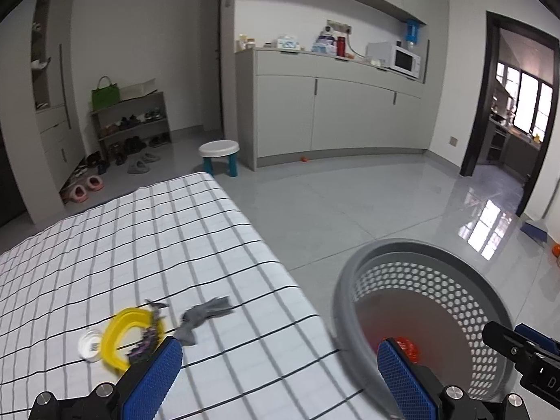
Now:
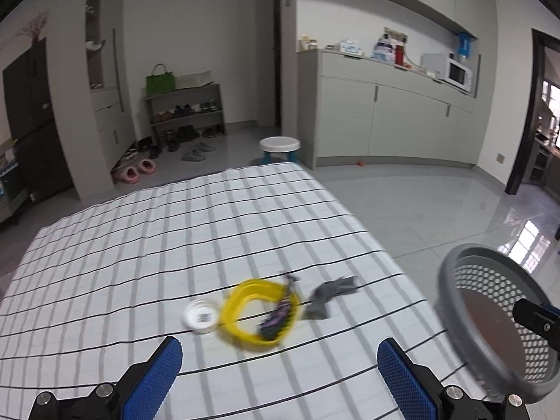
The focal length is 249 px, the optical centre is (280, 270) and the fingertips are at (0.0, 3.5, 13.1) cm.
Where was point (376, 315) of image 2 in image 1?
[250, 337]
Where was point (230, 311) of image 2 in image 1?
[110, 341]
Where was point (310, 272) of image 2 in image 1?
[187, 294]
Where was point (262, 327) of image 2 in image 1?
[129, 357]
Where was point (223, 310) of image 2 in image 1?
[104, 341]
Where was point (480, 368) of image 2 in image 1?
[377, 394]
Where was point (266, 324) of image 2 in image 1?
[132, 353]
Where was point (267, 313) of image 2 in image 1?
[138, 341]
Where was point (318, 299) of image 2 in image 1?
[186, 324]
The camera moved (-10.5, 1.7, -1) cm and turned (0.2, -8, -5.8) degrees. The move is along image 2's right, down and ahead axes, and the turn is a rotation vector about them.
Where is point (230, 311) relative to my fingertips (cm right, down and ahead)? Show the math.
Match in image 1: (110, 341)
Lens distortion: too large to triangulate
Depth by eye: about 24.4 cm
Right of the camera: about -5.0 cm
Down from the camera: about 4.2 cm
From the fingertips = (right, down, depth) - fingertips = (-5.0, 4.2, 24.4) - (0.0, 3.5, 13.1) = (-5.0, 0.7, 11.3) cm
Is that point where the fingertips would close? no
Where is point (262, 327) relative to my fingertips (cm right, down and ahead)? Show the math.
Match in image 1: (129, 357)
Lens distortion: too large to triangulate
Depth by eye: about 22.1 cm
Right of the camera = (x - centre x) * depth / focal length = (262 - 280) * 22.1 / 249 = -1.6 cm
Down from the camera = (y - centre y) * depth / focal length = (327 - 270) * 22.1 / 249 = 5.1 cm
From the fingertips = (right, down, depth) - fingertips = (-1.6, 5.1, 22.1) - (0.0, 3.5, 13.1) = (-1.6, 1.6, 9.0) cm
Is that point where the fingertips would close? no
